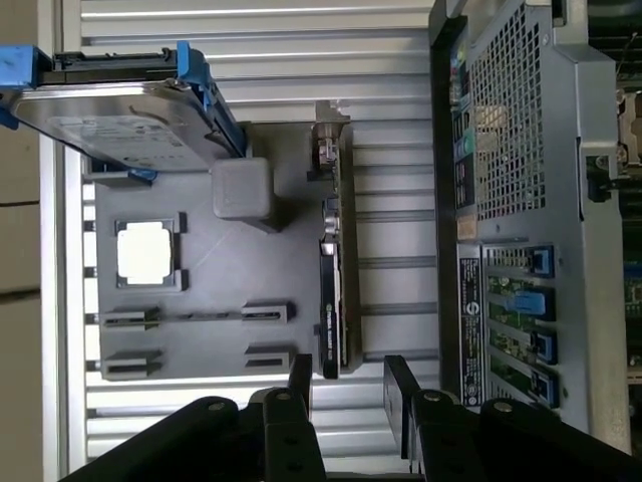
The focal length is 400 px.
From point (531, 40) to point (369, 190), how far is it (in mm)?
163

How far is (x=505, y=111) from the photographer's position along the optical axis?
0.23m

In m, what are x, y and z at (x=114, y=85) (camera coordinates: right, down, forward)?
(-0.097, -0.074, 0.183)

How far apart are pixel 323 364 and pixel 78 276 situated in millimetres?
227

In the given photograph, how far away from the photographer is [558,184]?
180mm

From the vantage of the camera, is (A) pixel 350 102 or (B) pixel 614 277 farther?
(A) pixel 350 102

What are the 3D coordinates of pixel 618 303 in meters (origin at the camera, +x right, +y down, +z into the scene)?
(0.124, 0.024, 0.164)

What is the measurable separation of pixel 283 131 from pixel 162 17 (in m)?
0.15

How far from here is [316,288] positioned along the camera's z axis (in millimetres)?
329

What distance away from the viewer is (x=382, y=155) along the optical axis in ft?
1.11

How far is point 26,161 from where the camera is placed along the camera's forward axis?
119.2 cm

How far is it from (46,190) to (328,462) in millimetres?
334

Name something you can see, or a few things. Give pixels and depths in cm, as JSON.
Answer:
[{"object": "square silver CPU chip", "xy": [145, 252], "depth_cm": 31.4}]

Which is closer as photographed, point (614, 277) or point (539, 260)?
point (614, 277)

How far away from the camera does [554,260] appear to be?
0.608 feet

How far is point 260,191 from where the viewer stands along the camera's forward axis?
0.630ft

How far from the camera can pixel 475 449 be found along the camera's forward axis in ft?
0.28

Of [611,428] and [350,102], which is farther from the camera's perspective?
[350,102]
